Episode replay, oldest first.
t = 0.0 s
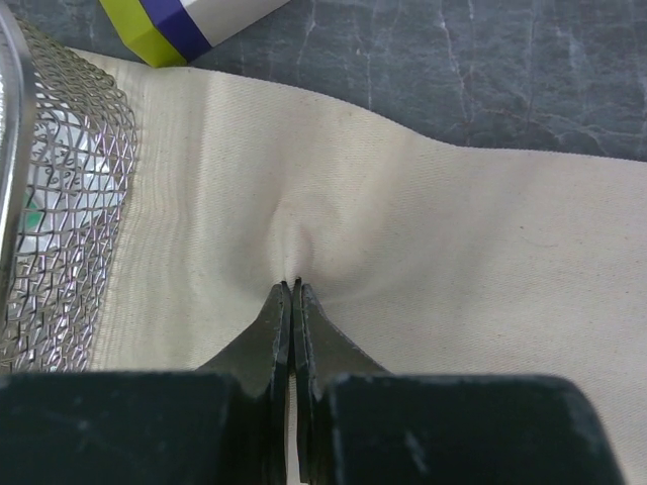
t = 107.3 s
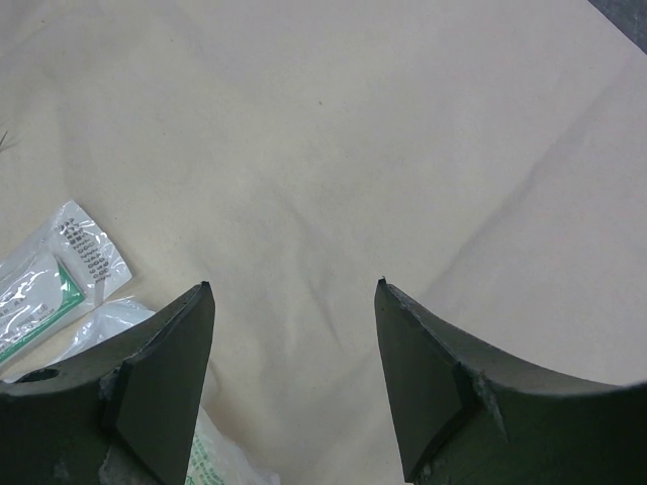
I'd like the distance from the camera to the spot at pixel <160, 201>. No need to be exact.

259 mm.

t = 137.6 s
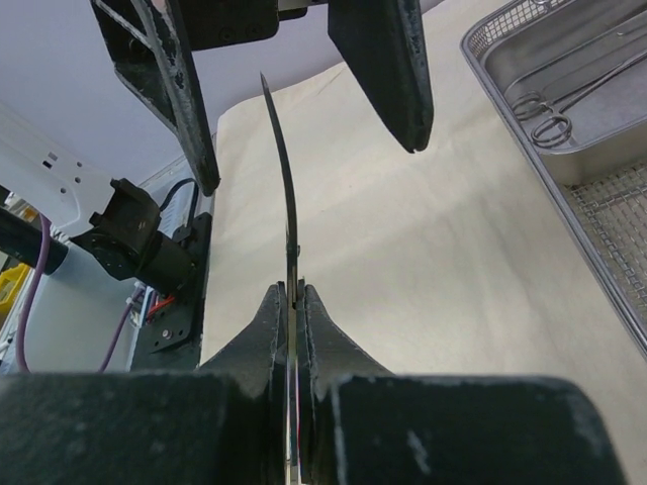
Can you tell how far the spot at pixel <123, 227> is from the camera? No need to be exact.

446 mm.

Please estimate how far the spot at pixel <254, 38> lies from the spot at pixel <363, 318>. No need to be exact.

251 mm.

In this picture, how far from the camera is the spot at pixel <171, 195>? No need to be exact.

677 mm.

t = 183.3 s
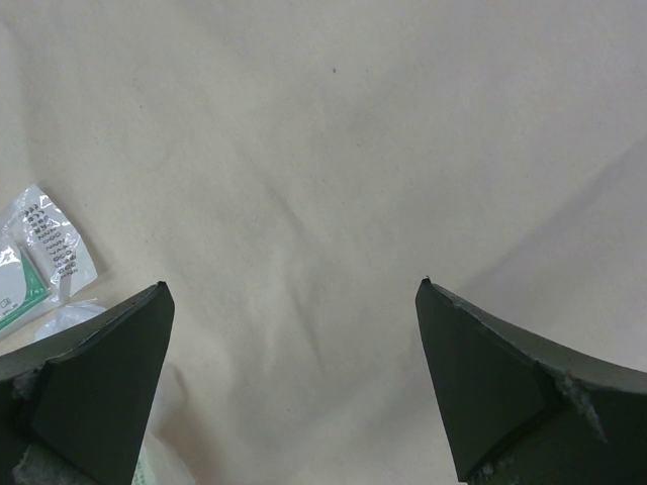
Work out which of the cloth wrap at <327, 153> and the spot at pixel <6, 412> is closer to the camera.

The spot at pixel <6, 412>.

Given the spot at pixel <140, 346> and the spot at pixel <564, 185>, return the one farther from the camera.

The spot at pixel <564, 185>.

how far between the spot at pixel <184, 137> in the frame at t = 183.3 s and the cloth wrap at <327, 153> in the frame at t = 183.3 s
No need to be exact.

77 mm.

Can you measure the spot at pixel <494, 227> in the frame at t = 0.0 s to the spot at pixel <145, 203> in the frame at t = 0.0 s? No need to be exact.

116 mm.

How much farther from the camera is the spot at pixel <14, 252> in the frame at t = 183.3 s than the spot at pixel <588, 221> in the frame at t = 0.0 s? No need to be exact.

71 mm.

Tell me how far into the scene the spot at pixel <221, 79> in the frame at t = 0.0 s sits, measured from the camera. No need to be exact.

139 mm.

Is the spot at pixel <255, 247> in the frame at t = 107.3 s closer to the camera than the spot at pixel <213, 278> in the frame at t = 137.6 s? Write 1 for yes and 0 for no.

1

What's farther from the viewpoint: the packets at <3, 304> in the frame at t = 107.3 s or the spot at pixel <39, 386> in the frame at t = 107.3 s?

The packets at <3, 304> in the frame at t = 107.3 s.

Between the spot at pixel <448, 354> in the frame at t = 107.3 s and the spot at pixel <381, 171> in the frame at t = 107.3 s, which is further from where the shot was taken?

The spot at pixel <381, 171> in the frame at t = 107.3 s.

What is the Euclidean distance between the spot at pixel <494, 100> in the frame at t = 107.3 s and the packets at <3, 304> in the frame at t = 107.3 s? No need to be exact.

342 mm.

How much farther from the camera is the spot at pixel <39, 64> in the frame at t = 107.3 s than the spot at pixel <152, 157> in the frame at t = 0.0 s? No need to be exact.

119 mm.

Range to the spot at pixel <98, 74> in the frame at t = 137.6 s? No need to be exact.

657 mm.

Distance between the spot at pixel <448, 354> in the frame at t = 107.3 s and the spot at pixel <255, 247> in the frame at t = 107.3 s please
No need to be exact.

191 mm.

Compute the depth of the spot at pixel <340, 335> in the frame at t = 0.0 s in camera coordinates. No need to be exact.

97 mm.

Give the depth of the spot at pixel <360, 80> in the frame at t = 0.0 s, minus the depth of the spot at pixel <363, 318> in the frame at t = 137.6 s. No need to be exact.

-216 mm.

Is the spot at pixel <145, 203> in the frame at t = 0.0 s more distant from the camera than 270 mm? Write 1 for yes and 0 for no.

0

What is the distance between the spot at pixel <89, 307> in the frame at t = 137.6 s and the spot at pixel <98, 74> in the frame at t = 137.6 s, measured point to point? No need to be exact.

363 mm.

